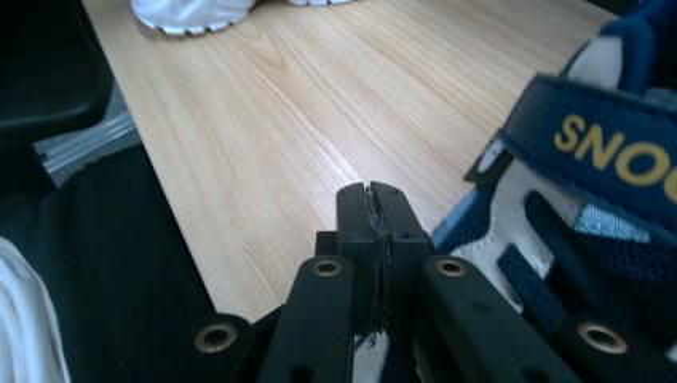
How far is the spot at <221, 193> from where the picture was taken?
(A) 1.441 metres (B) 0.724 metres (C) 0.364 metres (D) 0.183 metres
(D)
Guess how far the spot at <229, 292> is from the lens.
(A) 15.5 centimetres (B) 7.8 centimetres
(A)
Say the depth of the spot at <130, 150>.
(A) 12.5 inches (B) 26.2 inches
(A)
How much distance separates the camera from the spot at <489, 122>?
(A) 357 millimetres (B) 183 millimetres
(B)
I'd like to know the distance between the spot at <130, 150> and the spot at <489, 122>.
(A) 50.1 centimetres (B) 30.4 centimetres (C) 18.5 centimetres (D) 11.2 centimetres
(B)
